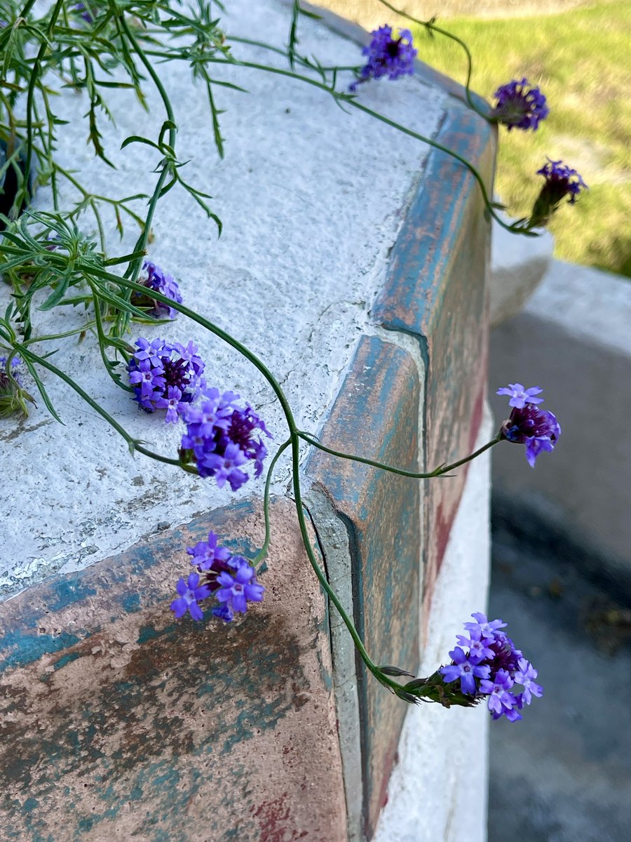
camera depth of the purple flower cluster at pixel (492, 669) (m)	0.343
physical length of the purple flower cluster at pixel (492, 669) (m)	0.029
